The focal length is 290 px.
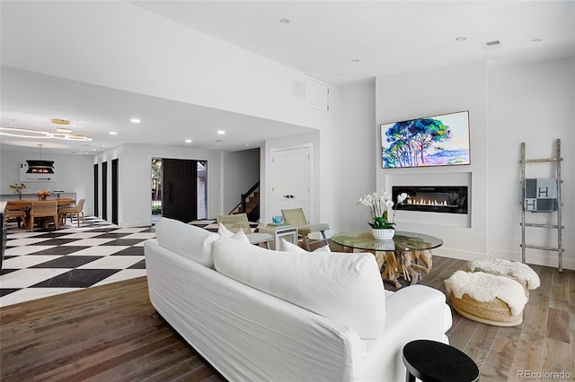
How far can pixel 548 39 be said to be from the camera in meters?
3.80

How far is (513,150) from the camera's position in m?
4.56

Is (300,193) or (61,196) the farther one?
(61,196)

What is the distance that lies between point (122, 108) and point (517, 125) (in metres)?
6.04

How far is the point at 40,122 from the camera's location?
5.27m

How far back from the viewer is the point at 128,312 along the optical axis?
2699 mm

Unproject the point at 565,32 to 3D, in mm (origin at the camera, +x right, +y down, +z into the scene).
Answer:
(3534, -2015, 3639)

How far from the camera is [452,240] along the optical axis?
475 centimetres

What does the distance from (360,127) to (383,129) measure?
2.44 ft

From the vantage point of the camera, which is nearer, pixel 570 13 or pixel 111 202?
pixel 570 13

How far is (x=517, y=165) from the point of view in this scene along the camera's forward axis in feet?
14.9

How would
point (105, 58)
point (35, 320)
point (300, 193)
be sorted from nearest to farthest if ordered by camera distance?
point (35, 320) → point (105, 58) → point (300, 193)

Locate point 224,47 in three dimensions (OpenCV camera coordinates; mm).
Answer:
(-926, -2094, 4184)

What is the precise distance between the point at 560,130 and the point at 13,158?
14.0 m

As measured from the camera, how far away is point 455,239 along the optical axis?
15.5ft

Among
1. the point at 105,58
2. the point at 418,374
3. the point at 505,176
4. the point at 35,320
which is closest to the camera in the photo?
the point at 418,374

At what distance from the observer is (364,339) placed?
3.94 feet

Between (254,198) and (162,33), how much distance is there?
702 centimetres

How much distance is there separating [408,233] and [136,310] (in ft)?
10.9

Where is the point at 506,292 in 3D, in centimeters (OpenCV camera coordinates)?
(187, 87, 245)

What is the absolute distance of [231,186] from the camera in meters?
9.88

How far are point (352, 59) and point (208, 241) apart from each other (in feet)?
13.5

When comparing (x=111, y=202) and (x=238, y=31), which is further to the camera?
(x=111, y=202)
